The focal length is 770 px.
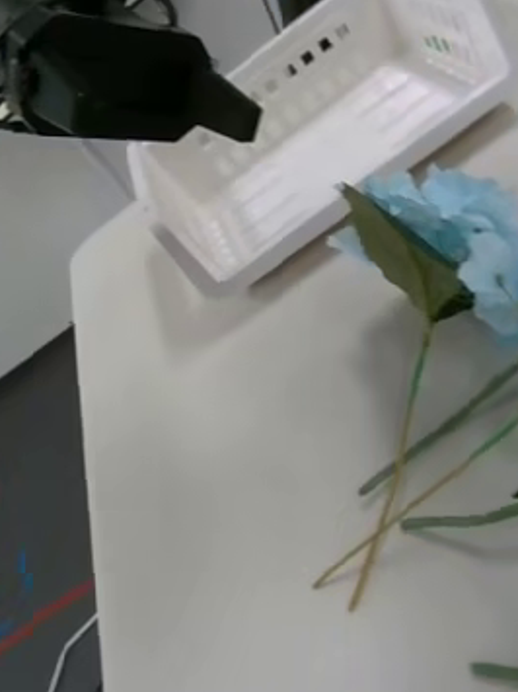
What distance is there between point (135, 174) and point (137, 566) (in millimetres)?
407

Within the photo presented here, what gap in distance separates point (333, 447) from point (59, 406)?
214.5cm

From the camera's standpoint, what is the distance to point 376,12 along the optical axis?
2.874 feet

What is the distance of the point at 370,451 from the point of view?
52.4 centimetres

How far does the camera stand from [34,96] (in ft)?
1.332

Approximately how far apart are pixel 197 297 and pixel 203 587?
35.7 centimetres

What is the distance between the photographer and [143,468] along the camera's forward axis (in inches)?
26.10

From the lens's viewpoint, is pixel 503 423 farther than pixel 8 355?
No

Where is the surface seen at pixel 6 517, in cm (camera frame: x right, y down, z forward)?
(-75.7, 51.4, 229.0)

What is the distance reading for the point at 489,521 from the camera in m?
0.435

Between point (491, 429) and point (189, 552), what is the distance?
0.760 ft

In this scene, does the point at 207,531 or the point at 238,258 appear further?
the point at 238,258

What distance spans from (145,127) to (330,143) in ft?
1.459

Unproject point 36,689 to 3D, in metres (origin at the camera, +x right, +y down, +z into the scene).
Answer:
(-0.507, 0.779, 1.739)

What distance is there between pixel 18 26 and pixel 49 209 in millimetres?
2335

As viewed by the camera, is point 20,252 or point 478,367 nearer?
point 478,367

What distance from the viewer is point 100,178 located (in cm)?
262.2

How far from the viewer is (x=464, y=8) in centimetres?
68.9

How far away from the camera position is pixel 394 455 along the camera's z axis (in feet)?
1.677

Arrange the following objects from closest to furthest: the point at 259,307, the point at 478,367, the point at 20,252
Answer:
the point at 478,367 → the point at 259,307 → the point at 20,252

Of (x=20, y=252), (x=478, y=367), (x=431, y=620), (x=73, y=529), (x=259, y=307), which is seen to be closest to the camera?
(x=431, y=620)

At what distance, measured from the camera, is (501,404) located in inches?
19.14

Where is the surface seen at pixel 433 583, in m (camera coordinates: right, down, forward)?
(0.097, 0.132, 0.431)
